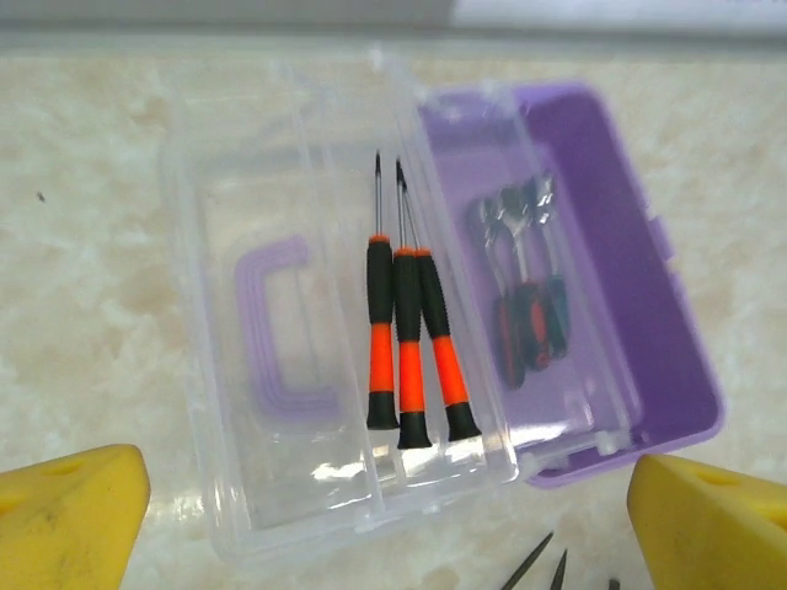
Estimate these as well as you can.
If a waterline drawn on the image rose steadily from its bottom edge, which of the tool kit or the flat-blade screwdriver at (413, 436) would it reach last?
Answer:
the tool kit
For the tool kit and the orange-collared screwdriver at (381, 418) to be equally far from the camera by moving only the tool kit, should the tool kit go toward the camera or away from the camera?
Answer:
toward the camera
